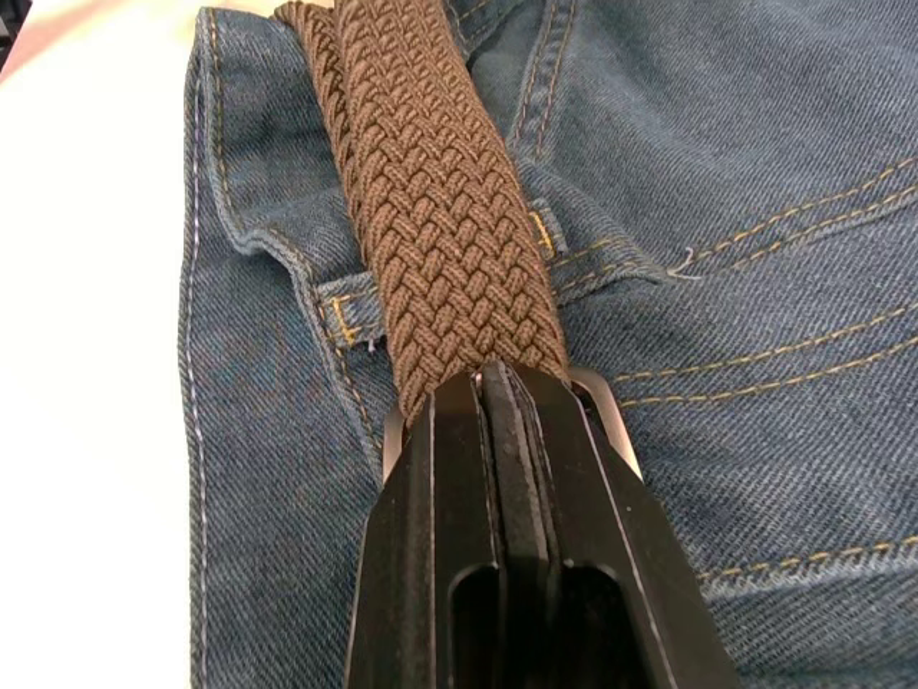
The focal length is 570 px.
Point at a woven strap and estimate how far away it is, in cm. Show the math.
Location: (428, 180)
Endpoints: (350, 216), (510, 165)
Size in the image = √((510 − 350)² + (216 − 165)²) = 168 px
Physical size ≈ 3.6 cm
Distance from the camera = focal length × physical size ÷ size in the image = 570 × 3.6 ÷ 168 = 12.2 cm
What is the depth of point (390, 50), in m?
0.14
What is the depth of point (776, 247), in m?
0.12
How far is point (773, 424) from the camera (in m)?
0.10
